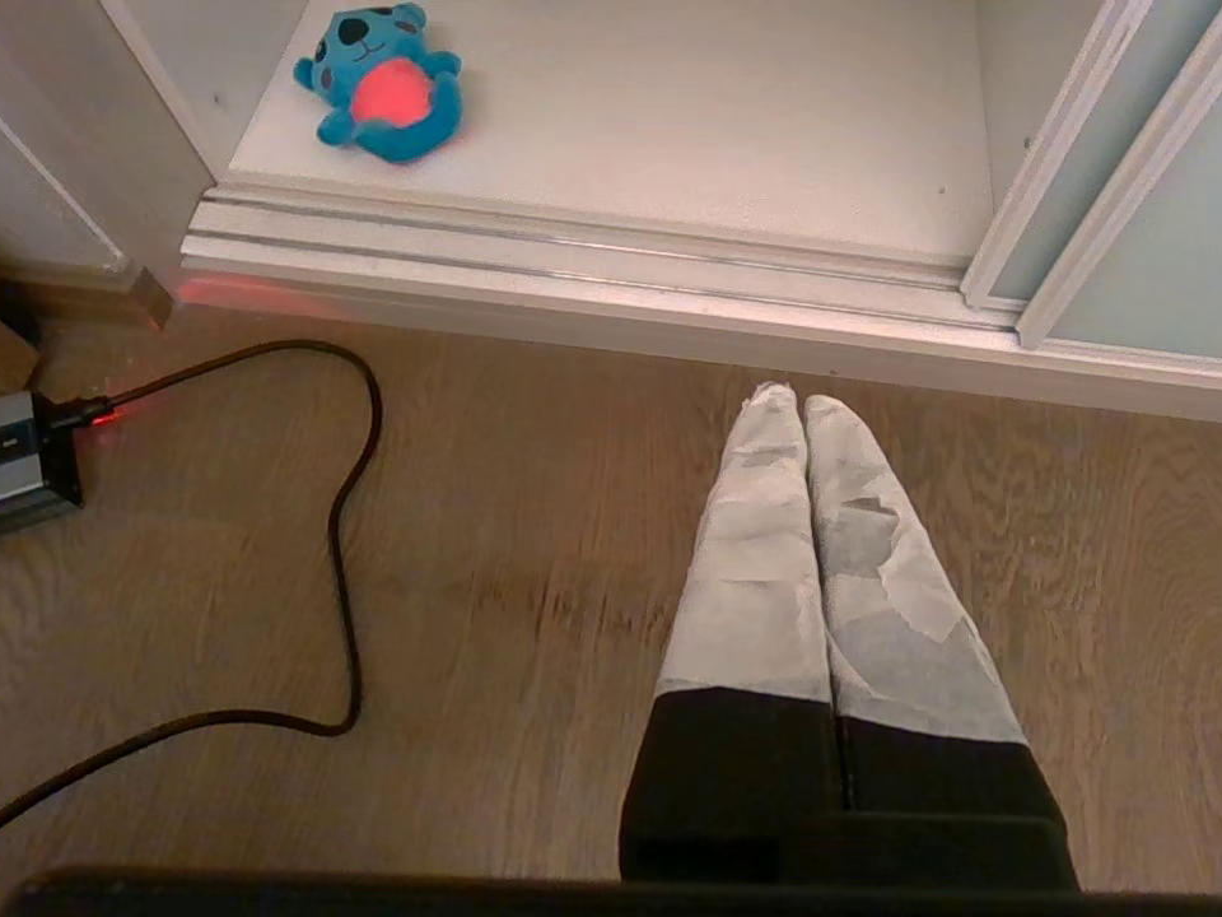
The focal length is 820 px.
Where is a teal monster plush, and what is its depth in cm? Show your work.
Location: (385, 83)
Endpoints: (319, 93), (458, 75)
Size in pixels = √((458 - 319)² + (93 - 75)²) = 140 px
Real size ≈ 13.9 cm
Depth = focal length · real size / size in pixels = 820 · 13.9 / 140 = 81.4 cm
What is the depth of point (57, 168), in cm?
65.2
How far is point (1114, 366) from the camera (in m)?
0.78
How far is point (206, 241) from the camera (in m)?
0.77
